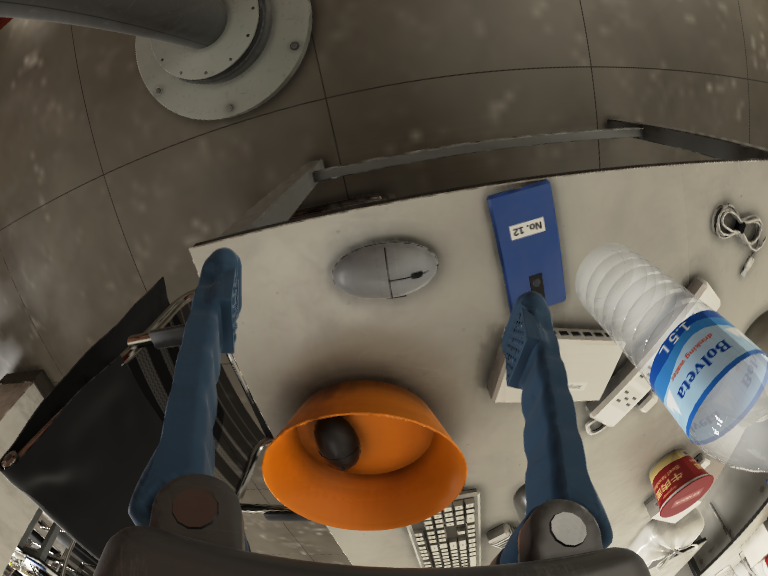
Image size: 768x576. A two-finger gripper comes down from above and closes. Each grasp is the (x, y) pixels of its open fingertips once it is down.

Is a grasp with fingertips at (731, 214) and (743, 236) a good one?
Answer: No

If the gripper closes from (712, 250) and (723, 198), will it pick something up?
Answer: No

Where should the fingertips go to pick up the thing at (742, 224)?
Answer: [[731, 242], [742, 209]]

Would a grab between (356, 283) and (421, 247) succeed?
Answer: No

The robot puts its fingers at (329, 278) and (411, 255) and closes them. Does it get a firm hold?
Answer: No

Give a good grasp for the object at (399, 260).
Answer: [[352, 242], [419, 291]]

